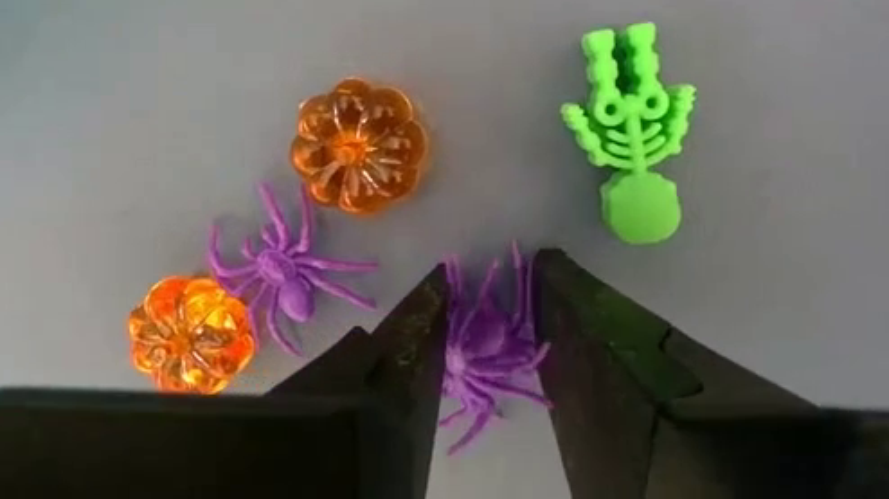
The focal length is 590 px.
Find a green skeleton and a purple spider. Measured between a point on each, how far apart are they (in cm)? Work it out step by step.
Green skeleton: pixel (630, 121), depth ≈ 9.0 cm
Purple spider: pixel (486, 355), depth ≈ 10.5 cm
Gap in the image plane ≈ 4.5 cm
Depth gap = 10.5 − 9.0 = 1.5 cm
Total distance = √(gap in the image plane² + depth gap²) = √(4.5² + 1.5²) = 4.7 cm
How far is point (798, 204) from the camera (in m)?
0.098
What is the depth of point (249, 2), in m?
0.104
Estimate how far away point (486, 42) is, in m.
0.100
